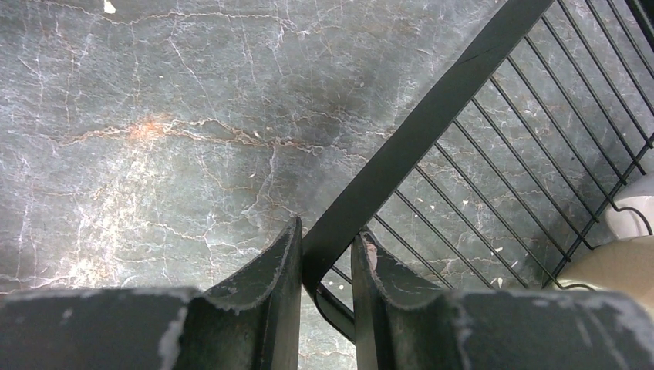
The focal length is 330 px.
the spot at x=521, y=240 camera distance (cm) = 24.2
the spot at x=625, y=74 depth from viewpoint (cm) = 26.4
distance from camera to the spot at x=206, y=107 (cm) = 16.6
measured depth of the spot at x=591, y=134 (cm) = 25.5
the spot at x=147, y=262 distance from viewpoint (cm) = 16.4
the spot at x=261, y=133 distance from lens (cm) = 17.6
